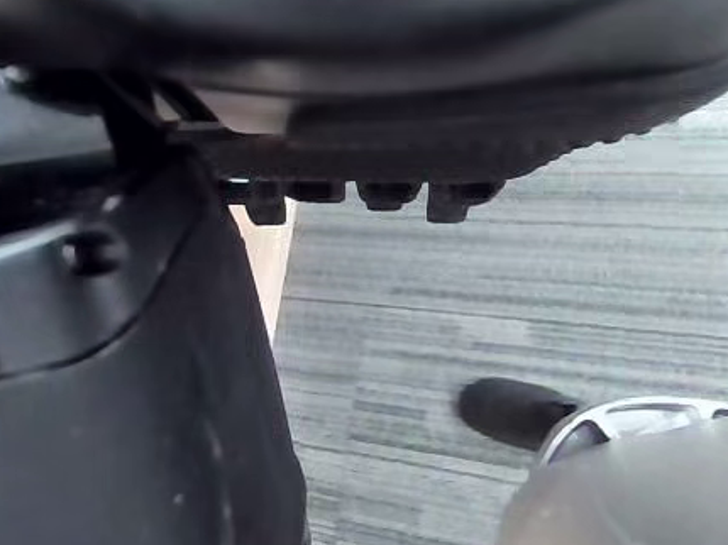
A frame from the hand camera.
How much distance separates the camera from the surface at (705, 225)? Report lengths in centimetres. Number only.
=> 57.8
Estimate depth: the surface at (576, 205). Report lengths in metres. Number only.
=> 0.611
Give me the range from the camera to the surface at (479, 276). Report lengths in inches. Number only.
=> 24.2
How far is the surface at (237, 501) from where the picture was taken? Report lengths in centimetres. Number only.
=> 6.1
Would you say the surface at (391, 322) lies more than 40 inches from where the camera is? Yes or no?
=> no
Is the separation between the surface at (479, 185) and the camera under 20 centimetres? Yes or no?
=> yes
